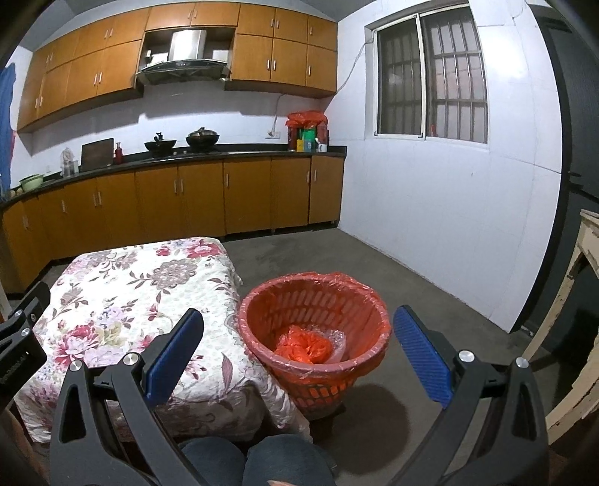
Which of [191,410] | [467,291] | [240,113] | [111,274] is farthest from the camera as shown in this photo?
[240,113]

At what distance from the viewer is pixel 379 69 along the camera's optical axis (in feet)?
5.405

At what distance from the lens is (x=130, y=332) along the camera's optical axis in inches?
9.86

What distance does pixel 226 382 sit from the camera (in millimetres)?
264

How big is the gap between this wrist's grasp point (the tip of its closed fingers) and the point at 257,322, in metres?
0.283

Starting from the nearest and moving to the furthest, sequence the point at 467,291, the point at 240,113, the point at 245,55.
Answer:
the point at 467,291, the point at 245,55, the point at 240,113

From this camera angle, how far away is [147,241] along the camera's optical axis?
1.658 metres

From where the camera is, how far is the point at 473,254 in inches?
45.72

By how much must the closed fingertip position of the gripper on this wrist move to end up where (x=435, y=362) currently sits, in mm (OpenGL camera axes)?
(53, -11, 58)

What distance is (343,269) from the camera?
1648mm

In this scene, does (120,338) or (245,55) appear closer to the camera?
(120,338)

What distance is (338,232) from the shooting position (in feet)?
7.793

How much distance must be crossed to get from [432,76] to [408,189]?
1.037m

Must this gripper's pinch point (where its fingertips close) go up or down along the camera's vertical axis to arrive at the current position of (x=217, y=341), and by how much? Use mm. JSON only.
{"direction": "down", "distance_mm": 117}

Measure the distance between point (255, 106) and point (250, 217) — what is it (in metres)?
1.263

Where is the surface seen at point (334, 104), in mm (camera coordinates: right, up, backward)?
(393, 1530, -2192)

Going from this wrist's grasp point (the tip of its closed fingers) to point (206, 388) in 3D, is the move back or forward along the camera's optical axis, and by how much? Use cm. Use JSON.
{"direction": "forward", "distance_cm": 12.2}

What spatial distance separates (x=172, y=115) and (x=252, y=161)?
1070 millimetres

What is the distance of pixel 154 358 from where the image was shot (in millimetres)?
69

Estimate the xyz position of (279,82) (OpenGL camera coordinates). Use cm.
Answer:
(-19.0, 155.7, -183.9)

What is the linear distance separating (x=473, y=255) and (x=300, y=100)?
2.387 metres

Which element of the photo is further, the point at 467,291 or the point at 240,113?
the point at 240,113

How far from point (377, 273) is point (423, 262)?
1.235 ft

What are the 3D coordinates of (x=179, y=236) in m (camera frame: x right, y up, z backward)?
(-1.011, 0.053, -1.783)

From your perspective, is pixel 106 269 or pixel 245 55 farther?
pixel 245 55

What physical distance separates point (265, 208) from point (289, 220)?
0.275 m

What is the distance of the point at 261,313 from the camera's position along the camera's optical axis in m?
0.401
